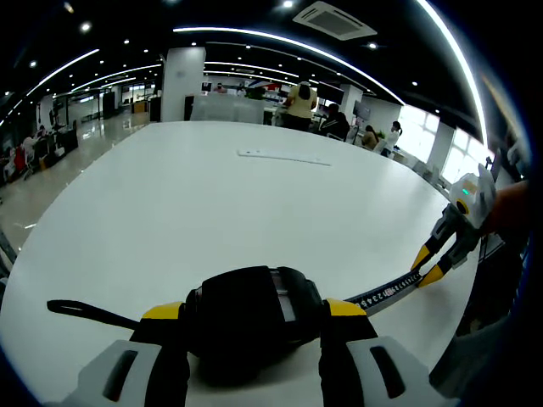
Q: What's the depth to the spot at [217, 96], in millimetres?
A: 976 mm
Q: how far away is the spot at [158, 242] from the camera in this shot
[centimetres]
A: 18.5 cm
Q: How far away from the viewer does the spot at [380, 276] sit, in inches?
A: 7.5 in
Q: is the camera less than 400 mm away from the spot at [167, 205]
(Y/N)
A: Y
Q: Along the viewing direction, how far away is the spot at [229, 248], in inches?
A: 7.9 in
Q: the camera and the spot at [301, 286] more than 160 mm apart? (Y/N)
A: N
